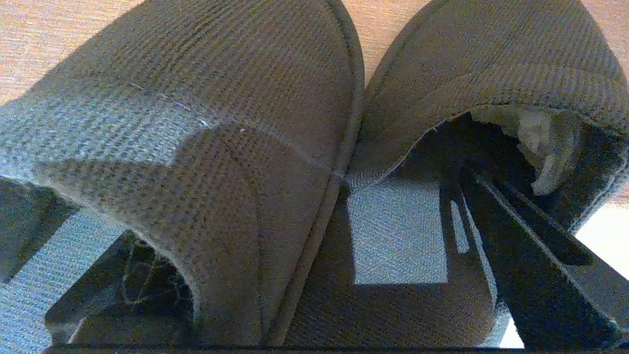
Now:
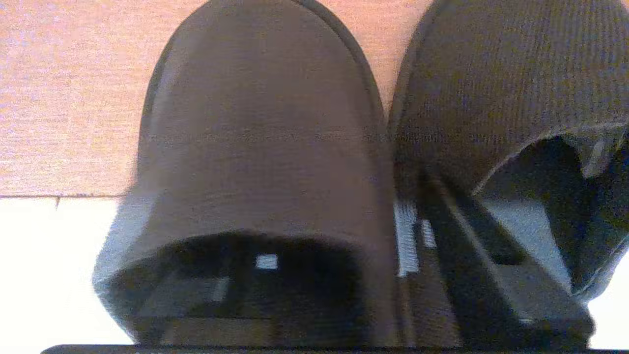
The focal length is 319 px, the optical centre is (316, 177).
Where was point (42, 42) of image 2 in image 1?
out of view
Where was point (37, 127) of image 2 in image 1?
out of view
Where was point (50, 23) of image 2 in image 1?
out of view
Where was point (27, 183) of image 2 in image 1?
out of view
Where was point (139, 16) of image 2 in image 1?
out of view
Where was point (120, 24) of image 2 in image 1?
out of view
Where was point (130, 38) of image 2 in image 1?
out of view
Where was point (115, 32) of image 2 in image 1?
out of view
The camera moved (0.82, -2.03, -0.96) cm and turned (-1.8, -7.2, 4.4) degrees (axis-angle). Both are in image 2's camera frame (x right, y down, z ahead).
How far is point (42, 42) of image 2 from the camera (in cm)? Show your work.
Same point in image 1: out of view, so can't triangulate
Depth by eye ~ 17.4 cm
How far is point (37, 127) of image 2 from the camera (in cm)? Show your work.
Same point in image 1: out of view, so can't triangulate
Depth by eye ~ 16.3 cm
